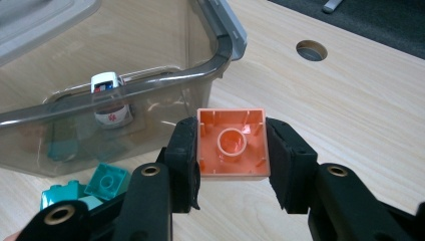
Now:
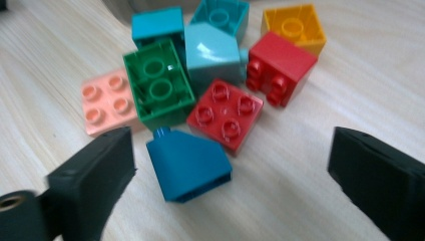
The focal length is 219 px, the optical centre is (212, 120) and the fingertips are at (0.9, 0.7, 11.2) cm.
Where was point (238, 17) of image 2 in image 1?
[118, 182]
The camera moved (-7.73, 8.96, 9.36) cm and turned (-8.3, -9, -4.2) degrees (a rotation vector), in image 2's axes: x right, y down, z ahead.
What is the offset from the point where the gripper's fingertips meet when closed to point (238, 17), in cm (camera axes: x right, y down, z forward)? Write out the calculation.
In image 1: (118, 182)
Lens distortion: small
With the camera's turn undone = (118, 182) rotated by (8.3, 9, 4.2) degrees = (156, 141)
Shift in y = 141 - 17 = 124 px
Pixels from centre = 141 - 120 = 21 px
Depth = (focal length * move down - pixels from centre * move ahead) / shift = (219 * 8.96 - 21 * 9.36) / 124 = (1962.24 - 196.56) / 124 = 1765.68 / 124 = 14.2 cm
Right of the camera = (x - centre x) * depth / focal length = (238 - 212) * 14.2 / 219 = 1.7 cm
Down from the camera = (y - centre y) * depth / focal length = (17 - 120) * 14.2 / 219 = -6.7 cm
Offset = (right, down, depth) - fingertips = (1.7, -6.7, 14.2) - (0.9, 0.7, 11.2) = (0.8, -7.4, 3.0) cm
Would closing now pinch that exact spot? no
